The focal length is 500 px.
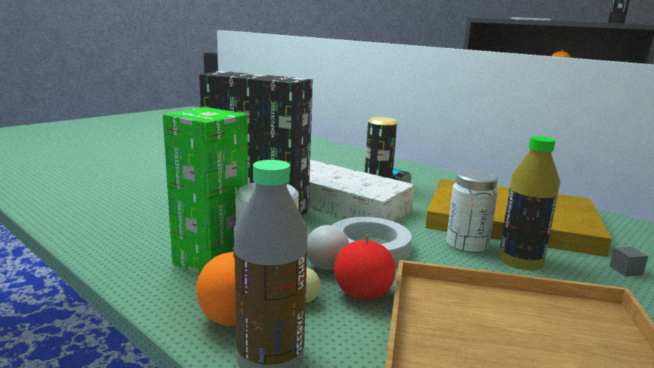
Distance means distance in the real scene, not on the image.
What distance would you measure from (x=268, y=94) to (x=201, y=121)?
0.651ft

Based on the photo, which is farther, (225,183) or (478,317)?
(225,183)

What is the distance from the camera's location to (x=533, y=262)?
2.150ft

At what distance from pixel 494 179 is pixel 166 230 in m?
0.471

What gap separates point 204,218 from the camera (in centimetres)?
58.2

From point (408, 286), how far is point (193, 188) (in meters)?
0.280

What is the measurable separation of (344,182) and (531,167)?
0.997 ft

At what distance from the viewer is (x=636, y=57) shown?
2.052 meters

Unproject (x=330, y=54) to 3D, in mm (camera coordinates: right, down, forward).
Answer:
(9, -361, 1392)

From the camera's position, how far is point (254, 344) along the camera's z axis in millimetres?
434

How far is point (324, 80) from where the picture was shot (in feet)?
4.683

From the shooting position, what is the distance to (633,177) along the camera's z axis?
0.945 m

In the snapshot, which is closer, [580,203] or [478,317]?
[478,317]

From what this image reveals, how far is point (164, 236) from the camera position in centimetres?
71.2

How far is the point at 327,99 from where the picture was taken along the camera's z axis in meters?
1.435

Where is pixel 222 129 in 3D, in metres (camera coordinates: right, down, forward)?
(-0.118, -0.062, 0.566)

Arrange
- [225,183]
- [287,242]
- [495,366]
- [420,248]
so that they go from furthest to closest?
1. [420,248]
2. [225,183]
3. [495,366]
4. [287,242]

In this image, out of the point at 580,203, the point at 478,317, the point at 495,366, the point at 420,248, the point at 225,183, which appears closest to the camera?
the point at 495,366

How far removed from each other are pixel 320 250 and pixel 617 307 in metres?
0.349

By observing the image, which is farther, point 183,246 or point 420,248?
point 420,248

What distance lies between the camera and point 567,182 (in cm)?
103.0

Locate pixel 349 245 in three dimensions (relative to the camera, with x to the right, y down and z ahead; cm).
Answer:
(2.6, 7.0, 56.8)

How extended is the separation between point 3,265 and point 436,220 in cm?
174.7
